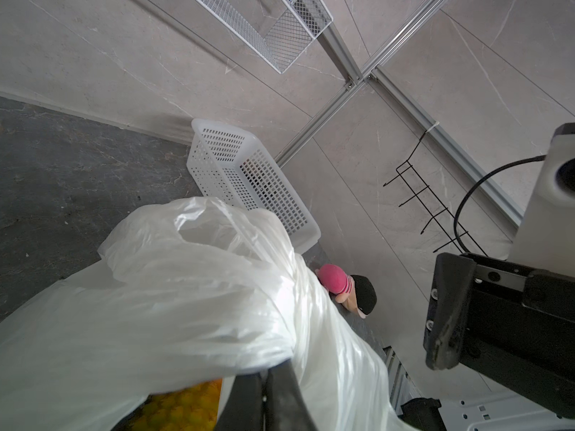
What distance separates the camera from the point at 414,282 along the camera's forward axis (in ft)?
2.62

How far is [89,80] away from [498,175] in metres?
0.99

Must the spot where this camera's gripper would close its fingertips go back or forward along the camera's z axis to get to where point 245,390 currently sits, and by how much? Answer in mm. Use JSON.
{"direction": "back", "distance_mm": 27}

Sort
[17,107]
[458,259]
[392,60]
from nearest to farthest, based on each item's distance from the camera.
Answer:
[458,259] < [17,107] < [392,60]

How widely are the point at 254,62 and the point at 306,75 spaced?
204 mm

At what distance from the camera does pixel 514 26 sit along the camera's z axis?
0.68m

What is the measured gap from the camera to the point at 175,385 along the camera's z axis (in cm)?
6.5

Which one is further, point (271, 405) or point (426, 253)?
point (426, 253)

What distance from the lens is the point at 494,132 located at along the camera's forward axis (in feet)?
2.30

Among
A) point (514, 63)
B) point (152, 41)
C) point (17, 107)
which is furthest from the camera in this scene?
point (514, 63)

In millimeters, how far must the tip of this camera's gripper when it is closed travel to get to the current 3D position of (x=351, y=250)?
833

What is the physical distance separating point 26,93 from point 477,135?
103.5cm

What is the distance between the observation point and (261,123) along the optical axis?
78.8 centimetres

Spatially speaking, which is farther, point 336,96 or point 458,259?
point 336,96

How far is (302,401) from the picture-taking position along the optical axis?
0.07m

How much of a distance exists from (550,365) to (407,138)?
0.76 meters

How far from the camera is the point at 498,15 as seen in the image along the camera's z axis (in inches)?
27.24

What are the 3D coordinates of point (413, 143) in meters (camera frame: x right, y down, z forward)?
(0.393, -0.216, 0.794)

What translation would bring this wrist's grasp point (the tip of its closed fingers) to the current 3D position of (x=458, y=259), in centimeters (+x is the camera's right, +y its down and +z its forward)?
(12.2, -1.9, 7.8)

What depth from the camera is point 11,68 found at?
32.9 cm

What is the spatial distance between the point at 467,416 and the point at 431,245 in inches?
16.81

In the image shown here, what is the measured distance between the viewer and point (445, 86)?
0.75 meters

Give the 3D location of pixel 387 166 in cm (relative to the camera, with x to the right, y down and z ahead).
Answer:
(32.7, -15.5, 83.2)

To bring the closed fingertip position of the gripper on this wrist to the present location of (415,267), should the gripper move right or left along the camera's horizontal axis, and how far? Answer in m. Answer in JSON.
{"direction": "right", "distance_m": 0.400}

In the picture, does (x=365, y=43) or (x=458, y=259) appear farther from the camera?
(x=365, y=43)

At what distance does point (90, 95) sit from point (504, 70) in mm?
1008

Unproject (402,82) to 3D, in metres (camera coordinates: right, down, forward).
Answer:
(0.367, -0.407, 0.805)
